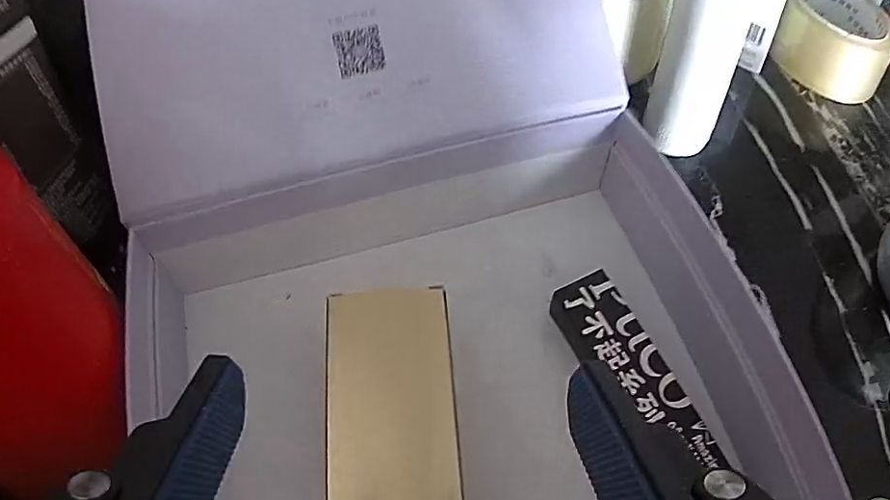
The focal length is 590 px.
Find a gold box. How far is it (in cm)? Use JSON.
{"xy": [394, 452], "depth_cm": 18.1}
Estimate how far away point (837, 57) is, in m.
0.305
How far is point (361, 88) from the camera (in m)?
0.233
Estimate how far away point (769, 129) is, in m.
0.313
